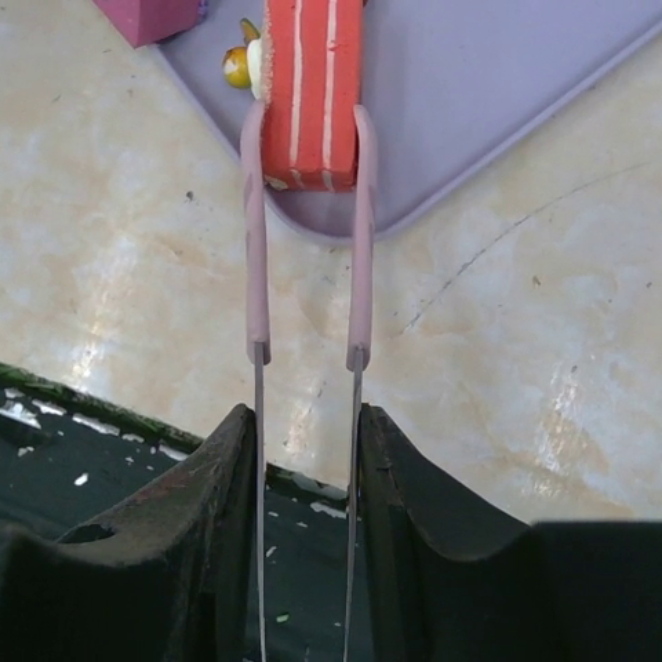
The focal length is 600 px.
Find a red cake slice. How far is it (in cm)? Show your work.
Pixel: (311, 26)
Edge pixels: (264, 93), (359, 96)
Apparent size = sqrt((359 - 264)^2 + (96 - 93)^2) = 95 px
Physical size: about 3.1 cm
Depth = focal length * physical size / apparent size = 600 * 3.1 / 95 = 19.6 cm
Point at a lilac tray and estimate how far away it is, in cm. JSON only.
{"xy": [477, 68], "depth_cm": 21.9}
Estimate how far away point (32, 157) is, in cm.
23.9
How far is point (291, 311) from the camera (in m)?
0.225
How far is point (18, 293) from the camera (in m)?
0.238
